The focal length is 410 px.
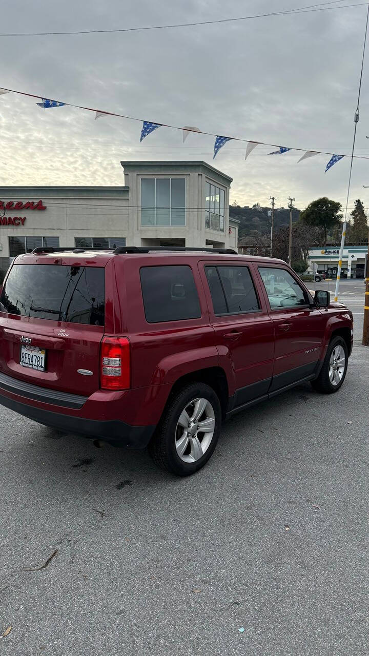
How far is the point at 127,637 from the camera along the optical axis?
1.87 metres

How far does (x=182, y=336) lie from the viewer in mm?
3102

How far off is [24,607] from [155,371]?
1493 millimetres

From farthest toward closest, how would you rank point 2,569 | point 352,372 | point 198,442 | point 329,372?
1. point 352,372
2. point 329,372
3. point 198,442
4. point 2,569

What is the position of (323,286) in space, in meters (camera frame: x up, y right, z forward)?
(4.49, 14.97, 44.56)

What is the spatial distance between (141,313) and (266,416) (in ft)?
7.99

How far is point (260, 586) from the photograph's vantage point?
217 cm

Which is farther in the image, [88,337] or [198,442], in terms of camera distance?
[198,442]

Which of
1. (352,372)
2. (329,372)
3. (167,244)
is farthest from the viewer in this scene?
(167,244)

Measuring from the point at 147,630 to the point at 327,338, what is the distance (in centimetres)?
401

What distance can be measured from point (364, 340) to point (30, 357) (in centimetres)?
796

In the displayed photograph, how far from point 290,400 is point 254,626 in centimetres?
350

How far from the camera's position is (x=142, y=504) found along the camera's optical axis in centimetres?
292

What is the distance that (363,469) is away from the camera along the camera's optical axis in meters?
3.47

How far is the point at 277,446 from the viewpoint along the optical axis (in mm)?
3896

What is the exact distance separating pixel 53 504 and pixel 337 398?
151 inches

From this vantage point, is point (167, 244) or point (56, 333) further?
point (167, 244)

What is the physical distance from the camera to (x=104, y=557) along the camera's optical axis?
7.84 feet

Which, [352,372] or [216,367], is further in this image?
[352,372]

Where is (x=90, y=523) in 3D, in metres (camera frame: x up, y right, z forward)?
(-1.27, -0.61, 2.70)

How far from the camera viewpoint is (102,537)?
8.41ft

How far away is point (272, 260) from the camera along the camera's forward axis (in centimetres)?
461

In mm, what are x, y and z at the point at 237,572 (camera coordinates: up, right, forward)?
(-1345, 292, 2277)
